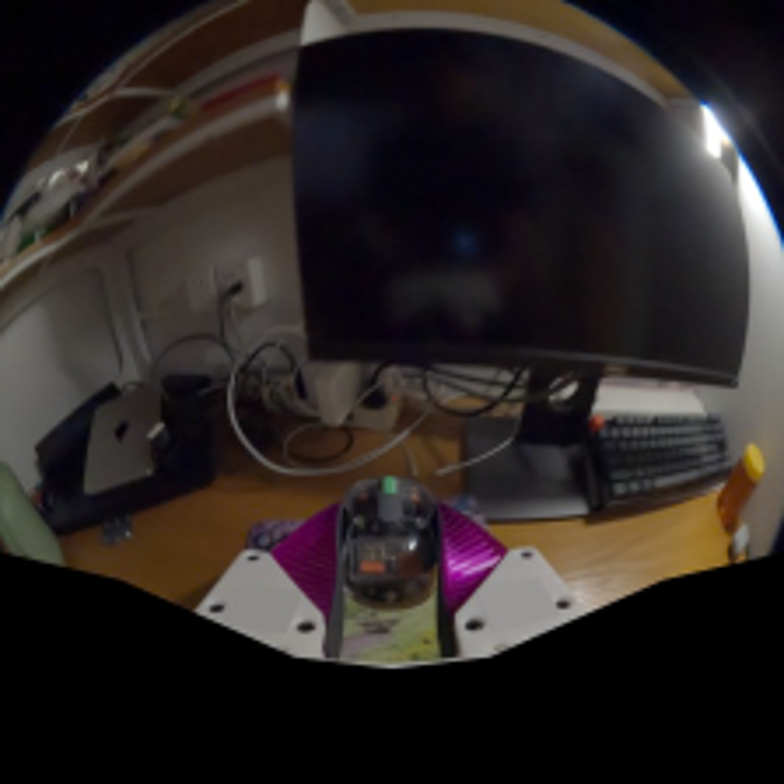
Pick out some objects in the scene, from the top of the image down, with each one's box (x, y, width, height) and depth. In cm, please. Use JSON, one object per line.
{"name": "white wall outlet", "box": [217, 259, 53, 49], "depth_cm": 46.4}
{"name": "white wall outlet", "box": [186, 270, 31, 42], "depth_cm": 48.2}

